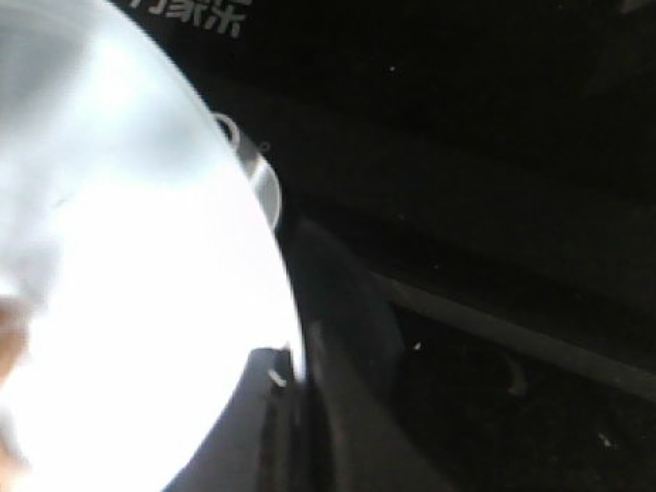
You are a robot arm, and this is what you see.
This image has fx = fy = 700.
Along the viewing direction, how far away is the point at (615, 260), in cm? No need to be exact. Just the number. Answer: 20
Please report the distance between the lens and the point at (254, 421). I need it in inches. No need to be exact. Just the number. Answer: 3
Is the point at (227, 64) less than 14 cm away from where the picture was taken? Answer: no
